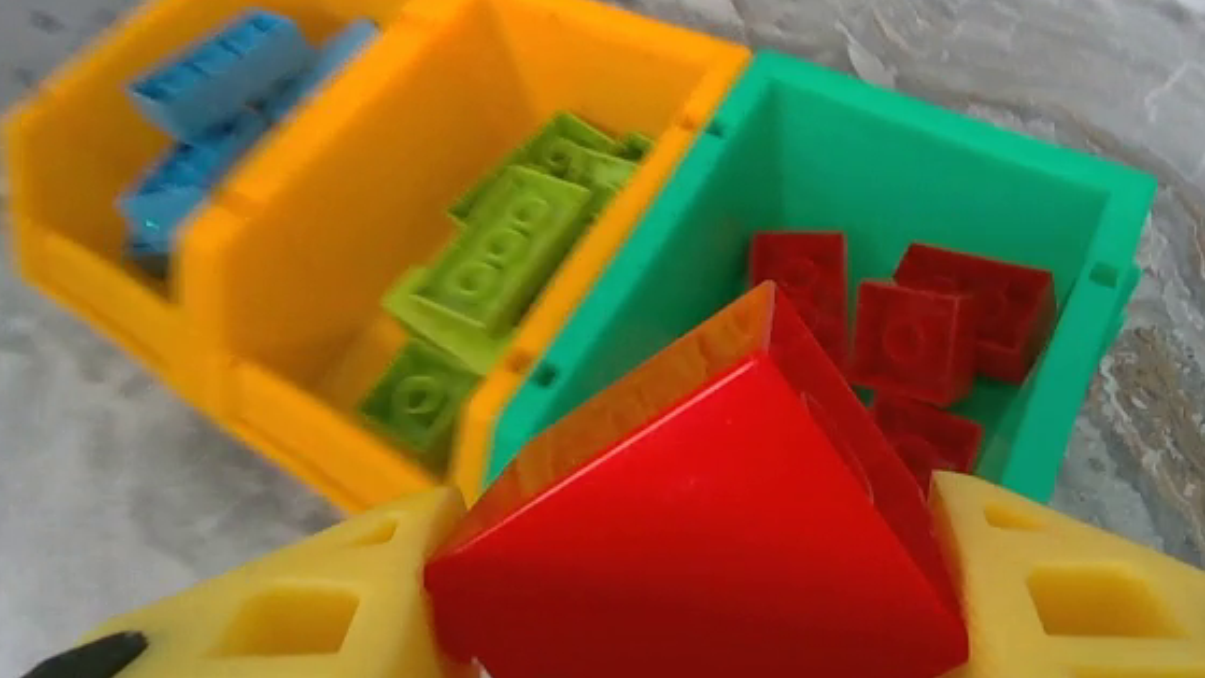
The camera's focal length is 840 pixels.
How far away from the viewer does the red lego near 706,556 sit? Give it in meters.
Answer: Its depth is about 0.069 m.
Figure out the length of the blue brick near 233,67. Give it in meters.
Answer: My estimate is 0.066 m.
